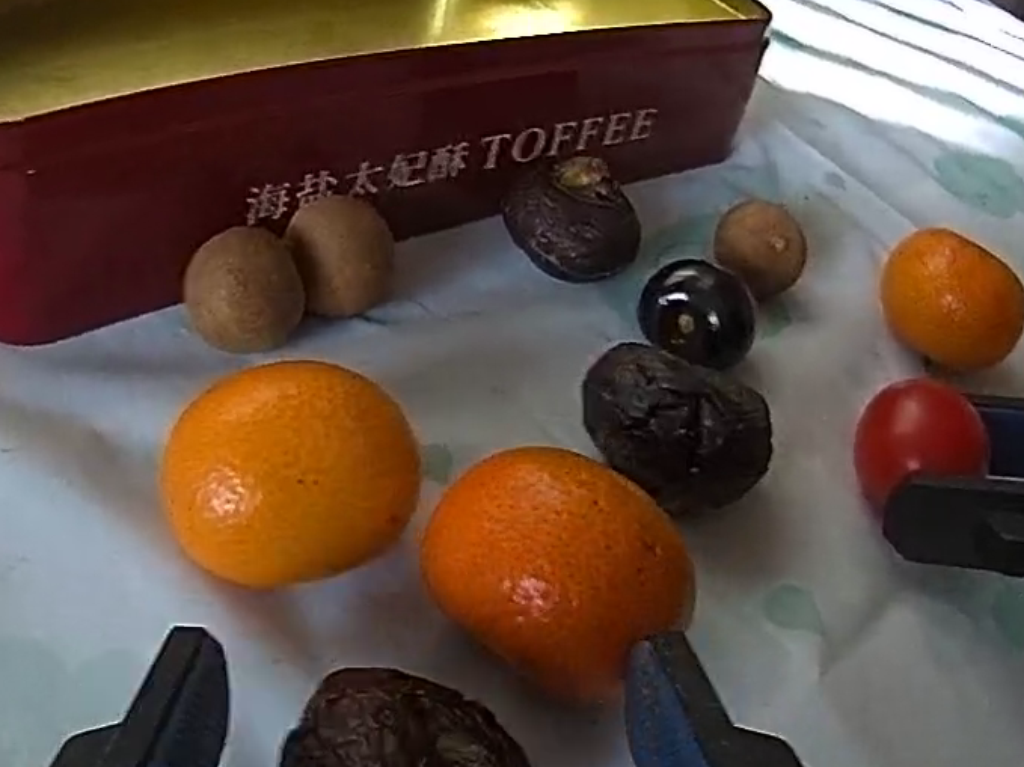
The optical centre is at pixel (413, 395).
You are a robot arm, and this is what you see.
1. Along the camera axes (x right, y down, z forward), how far is the round pebbly orange mandarin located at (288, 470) from the camera in each direction? Give signed values in mm.
(-20, 9, 134)
